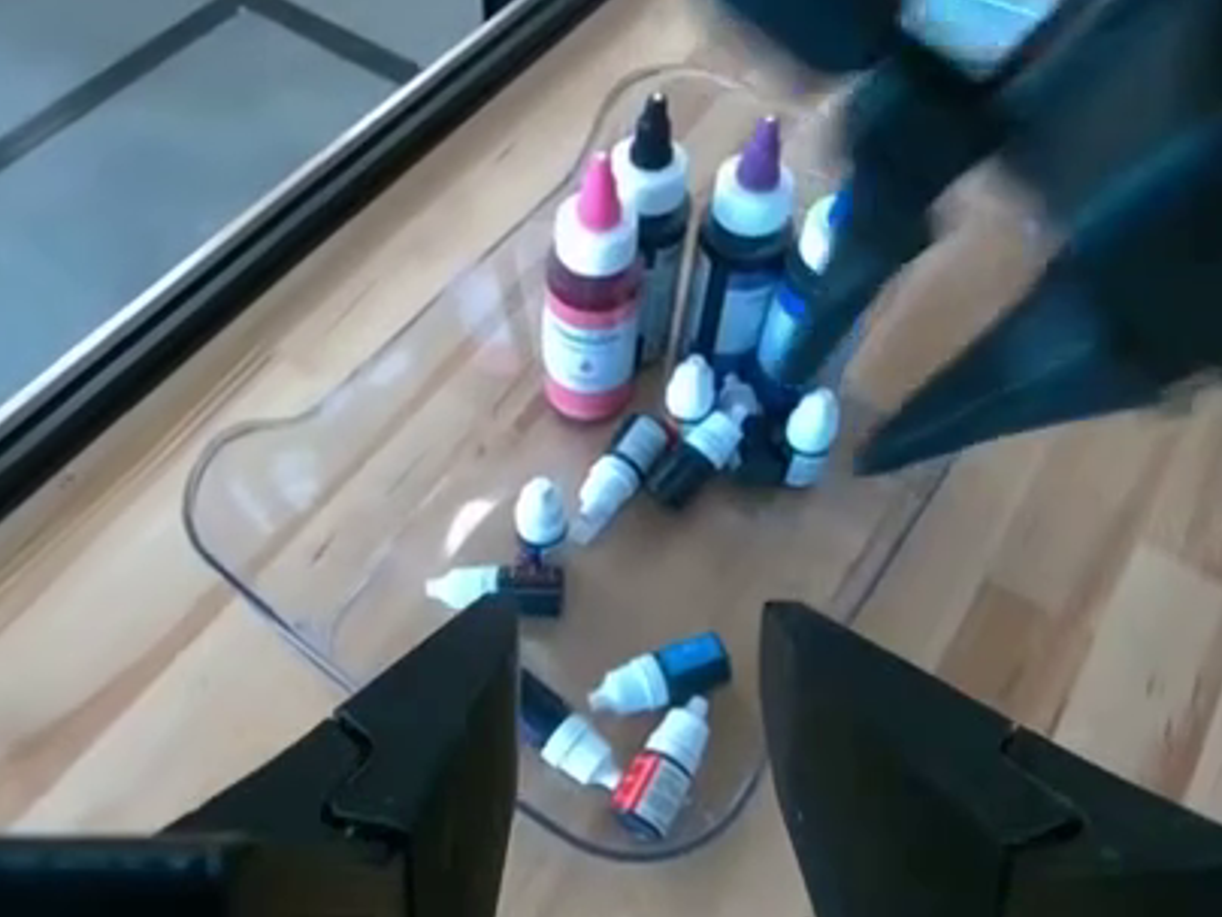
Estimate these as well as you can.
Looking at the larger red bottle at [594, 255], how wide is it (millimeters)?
33 millimeters
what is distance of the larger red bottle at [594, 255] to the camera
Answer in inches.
13.0 inches
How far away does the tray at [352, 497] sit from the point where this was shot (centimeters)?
38.2 centimeters
